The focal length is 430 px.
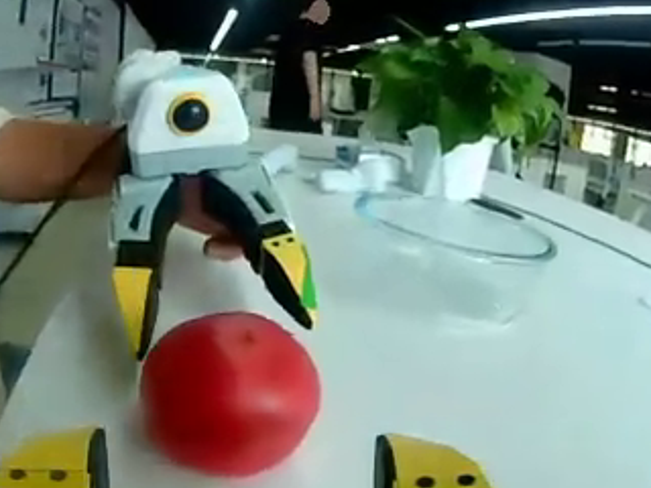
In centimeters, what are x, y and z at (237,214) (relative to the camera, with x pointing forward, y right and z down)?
(25.5, -5.3, -1.8)

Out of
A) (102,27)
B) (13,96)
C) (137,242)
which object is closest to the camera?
(137,242)

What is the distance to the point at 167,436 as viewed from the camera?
0.442 feet

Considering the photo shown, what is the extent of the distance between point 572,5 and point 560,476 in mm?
5095

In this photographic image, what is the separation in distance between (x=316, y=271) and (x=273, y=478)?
0.226 m

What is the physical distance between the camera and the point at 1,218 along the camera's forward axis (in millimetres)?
1983

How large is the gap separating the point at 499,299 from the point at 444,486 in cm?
22.1

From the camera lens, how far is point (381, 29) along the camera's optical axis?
18.061 feet

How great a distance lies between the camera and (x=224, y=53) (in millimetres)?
5723

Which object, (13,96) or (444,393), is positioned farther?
(13,96)

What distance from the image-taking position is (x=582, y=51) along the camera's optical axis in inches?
181.57

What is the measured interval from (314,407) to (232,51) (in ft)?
21.039

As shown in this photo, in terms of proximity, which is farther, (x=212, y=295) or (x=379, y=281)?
(x=379, y=281)

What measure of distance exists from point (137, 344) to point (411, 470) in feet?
0.454

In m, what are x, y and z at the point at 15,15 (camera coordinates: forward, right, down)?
(1.959, -1.951, -1.513)

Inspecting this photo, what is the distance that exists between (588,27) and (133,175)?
5.511 meters

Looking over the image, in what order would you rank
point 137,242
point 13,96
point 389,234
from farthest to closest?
point 13,96 > point 389,234 > point 137,242

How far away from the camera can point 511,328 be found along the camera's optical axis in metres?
0.312

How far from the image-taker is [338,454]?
169mm

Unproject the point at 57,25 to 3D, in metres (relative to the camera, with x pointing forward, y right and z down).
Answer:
(2.827, -2.231, -1.911)

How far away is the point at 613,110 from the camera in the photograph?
4559 mm

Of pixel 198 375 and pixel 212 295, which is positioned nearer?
pixel 198 375

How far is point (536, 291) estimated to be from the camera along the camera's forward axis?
39.2 centimetres
